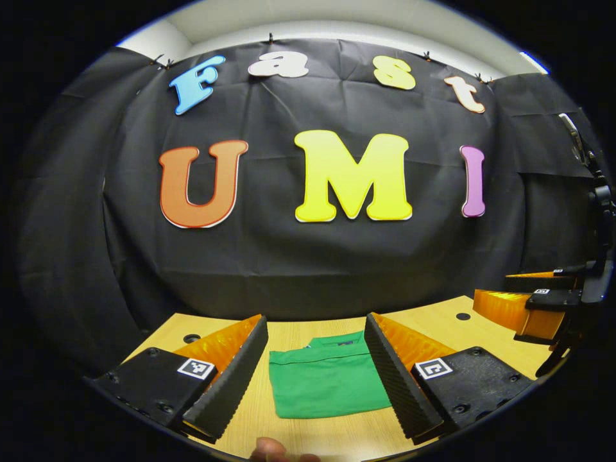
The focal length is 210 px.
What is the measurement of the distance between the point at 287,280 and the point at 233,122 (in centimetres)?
58.9

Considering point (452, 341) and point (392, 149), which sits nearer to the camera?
point (452, 341)

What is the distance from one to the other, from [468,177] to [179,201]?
914mm

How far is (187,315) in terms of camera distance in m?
0.528

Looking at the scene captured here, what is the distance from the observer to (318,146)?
1.792 feet

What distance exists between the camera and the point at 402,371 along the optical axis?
0.198 feet

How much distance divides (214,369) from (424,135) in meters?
0.778

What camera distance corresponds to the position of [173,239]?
1.711ft

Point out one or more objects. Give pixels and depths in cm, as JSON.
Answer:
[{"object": "green shirt", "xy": [324, 378], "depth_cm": 30.1}, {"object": "wooden table", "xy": [462, 307], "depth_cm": 51.0}]

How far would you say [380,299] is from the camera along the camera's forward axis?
0.564 meters

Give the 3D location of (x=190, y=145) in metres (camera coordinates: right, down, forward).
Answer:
(-0.394, -0.319, 0.546)

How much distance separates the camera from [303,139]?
0.548m

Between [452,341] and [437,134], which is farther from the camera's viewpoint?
[437,134]

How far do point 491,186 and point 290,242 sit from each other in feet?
2.432

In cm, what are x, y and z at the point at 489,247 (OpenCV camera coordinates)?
(68.2, 6.7, 54.6)

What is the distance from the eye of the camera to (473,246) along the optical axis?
1.781 feet

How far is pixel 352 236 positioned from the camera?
21.04 inches
